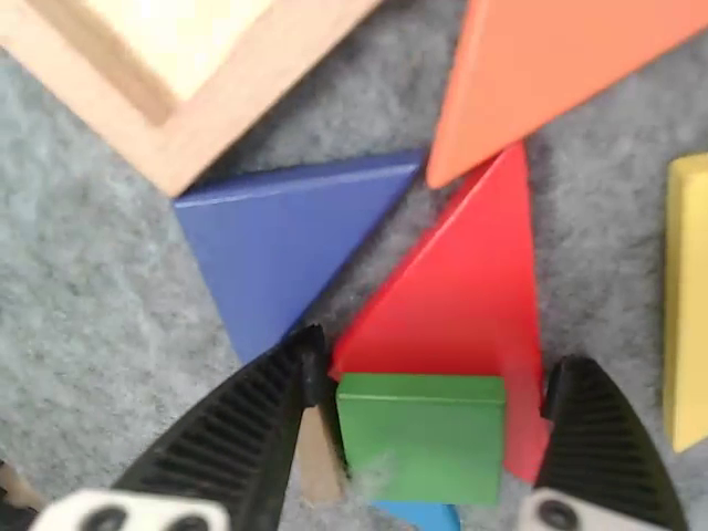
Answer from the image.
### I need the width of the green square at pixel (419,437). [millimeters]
roughly 37 millimeters

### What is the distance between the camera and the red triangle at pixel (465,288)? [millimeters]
The depth is 102 millimeters.

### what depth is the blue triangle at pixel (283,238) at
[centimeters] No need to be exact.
Its depth is about 10 centimeters.

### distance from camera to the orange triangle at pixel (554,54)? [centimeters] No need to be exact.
About 7 centimeters from the camera.

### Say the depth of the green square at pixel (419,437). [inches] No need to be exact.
I'd say 5 inches.

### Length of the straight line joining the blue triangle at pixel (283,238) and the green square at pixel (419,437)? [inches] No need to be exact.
I get 2 inches.

